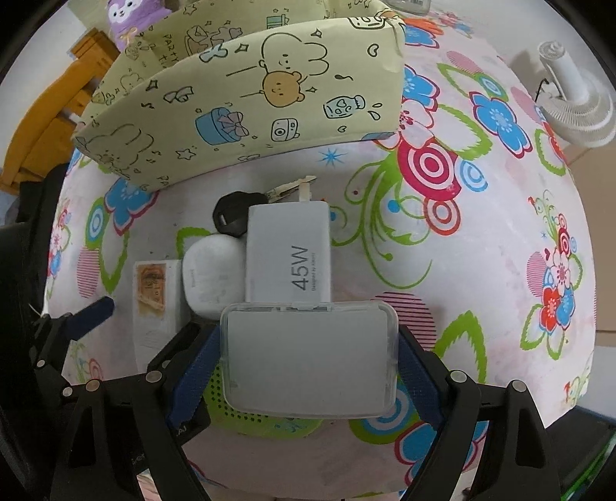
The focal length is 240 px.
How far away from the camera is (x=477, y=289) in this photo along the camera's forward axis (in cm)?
13.3

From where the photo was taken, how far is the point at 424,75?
16.1 centimetres

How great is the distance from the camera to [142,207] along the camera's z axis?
0.170 metres

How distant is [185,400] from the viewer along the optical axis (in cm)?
6.7

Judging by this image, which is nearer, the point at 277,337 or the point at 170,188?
the point at 277,337

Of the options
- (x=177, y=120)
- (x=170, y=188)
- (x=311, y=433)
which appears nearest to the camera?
(x=177, y=120)

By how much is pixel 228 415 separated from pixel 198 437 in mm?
50

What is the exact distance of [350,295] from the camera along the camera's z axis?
143 millimetres

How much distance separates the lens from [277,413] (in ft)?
0.318

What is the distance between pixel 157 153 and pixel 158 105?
4.4 centimetres

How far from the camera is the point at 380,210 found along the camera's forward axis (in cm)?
14.8

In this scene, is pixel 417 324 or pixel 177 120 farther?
pixel 417 324

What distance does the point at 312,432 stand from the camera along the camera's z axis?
132mm

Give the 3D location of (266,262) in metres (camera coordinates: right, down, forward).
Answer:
(-0.021, -0.001, 0.126)

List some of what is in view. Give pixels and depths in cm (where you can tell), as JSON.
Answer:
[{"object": "earbud case", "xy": [213, 277], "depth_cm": 13.4}, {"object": "key", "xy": [231, 216], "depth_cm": 15.4}, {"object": "clear plastic case", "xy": [308, 358]}, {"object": "charger", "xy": [288, 254], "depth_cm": 12.4}]

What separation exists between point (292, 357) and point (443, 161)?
0.559ft

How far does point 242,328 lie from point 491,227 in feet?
0.592

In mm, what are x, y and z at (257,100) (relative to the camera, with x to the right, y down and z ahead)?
(-25, -84, 99)
